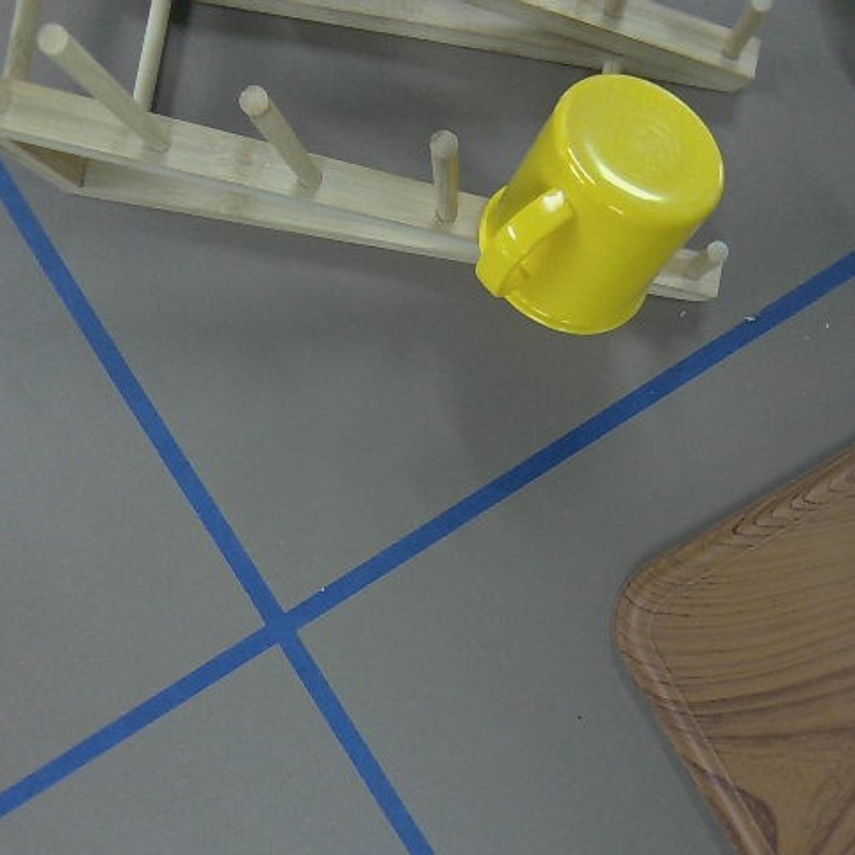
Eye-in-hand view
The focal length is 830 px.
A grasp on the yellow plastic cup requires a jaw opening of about 6.3 centimeters.
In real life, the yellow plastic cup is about 9.4 centimeters long.
